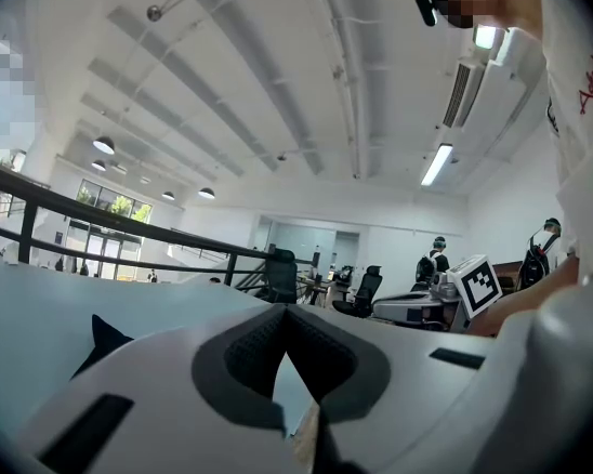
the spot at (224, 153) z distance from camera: 15.0 ft.
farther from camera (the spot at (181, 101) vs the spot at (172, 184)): The spot at (172, 184).
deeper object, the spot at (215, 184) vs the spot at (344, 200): The spot at (215, 184).
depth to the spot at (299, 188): 16.1 ft.
